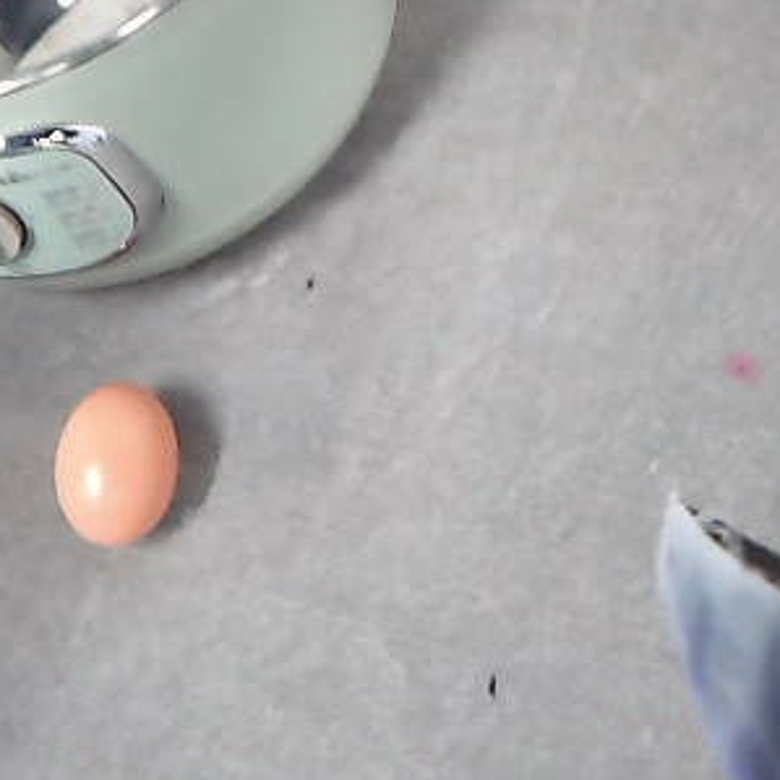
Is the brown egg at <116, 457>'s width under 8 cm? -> Yes
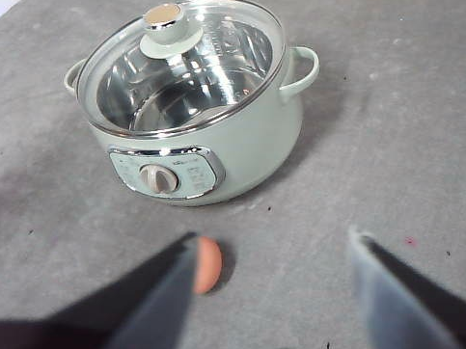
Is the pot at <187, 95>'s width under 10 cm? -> No
